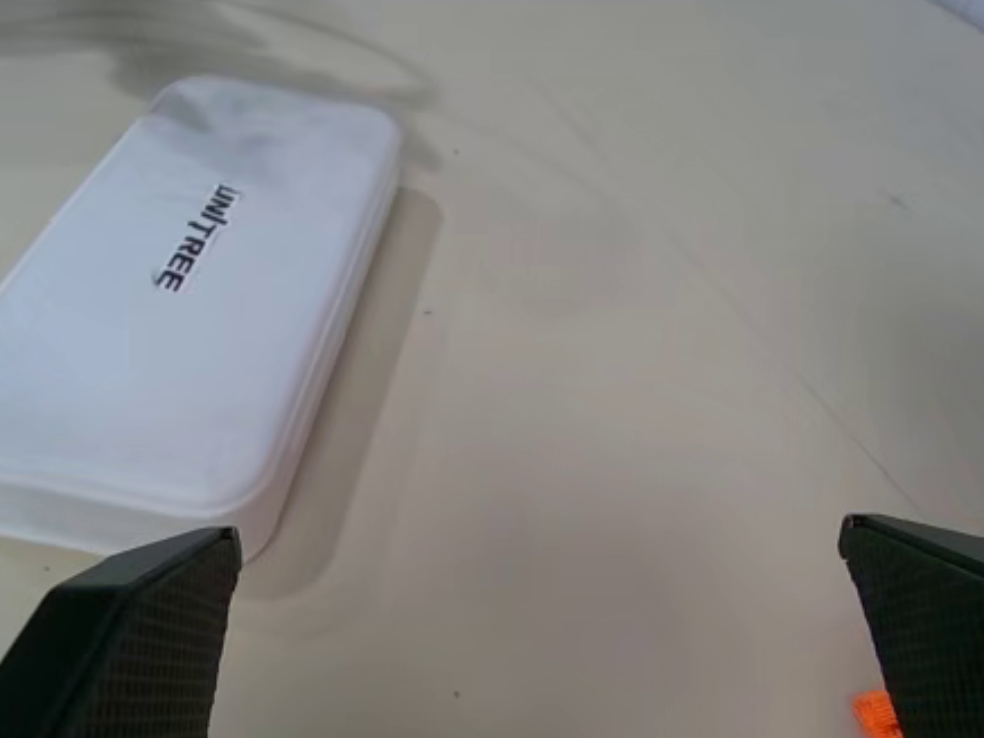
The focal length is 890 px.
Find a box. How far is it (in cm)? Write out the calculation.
Location: (177, 305)
Endpoints: (17, 263), (329, 376)
Span in pixels = sqrt((329 - 17)^2 + (376 - 263)^2) = 332 px
Actual span: about 8.0 cm
Distance = focal length * actual span / span in pixels = 890 * 8.0 / 332 = 21.4 cm
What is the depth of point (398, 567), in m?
0.211
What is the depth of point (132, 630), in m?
0.071
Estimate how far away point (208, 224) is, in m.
0.234
